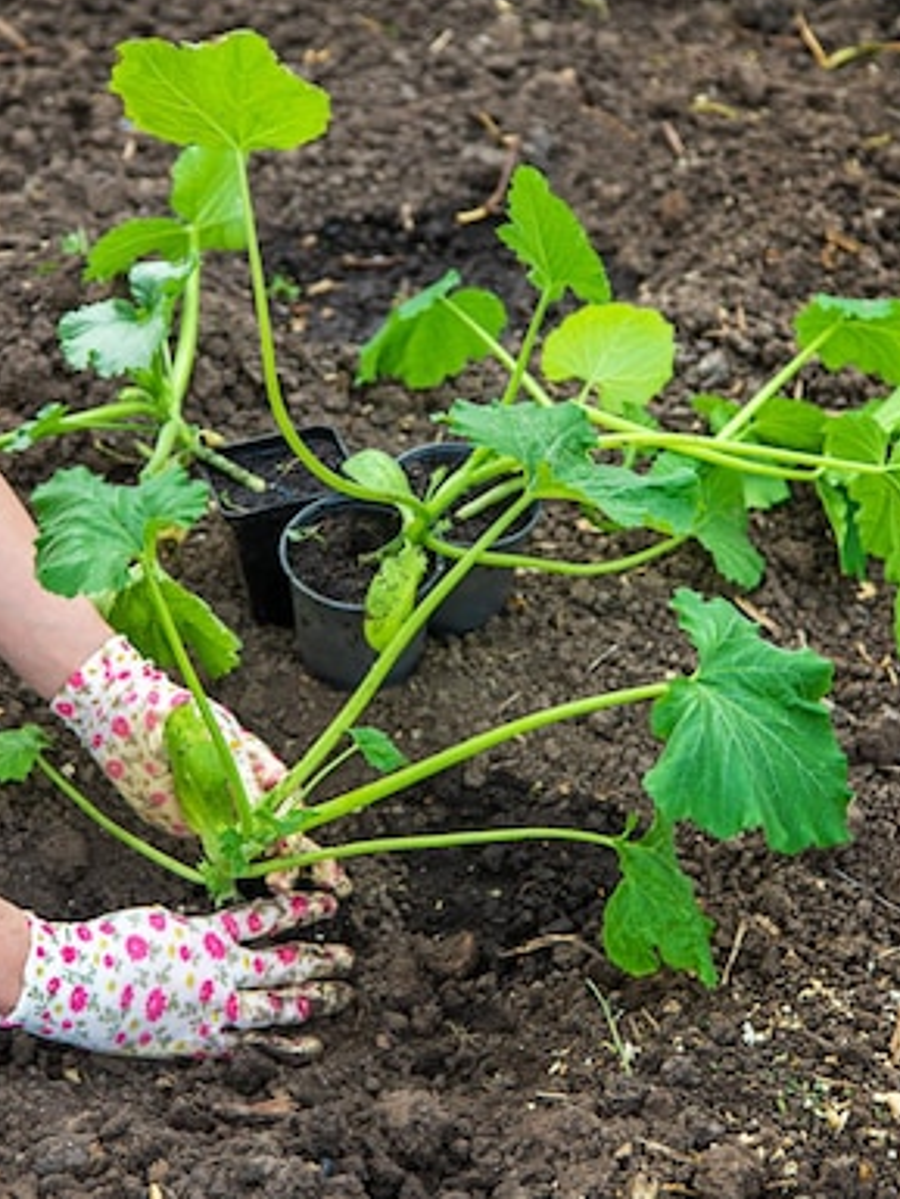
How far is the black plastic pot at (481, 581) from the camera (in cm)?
259.0
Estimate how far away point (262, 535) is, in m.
2.60
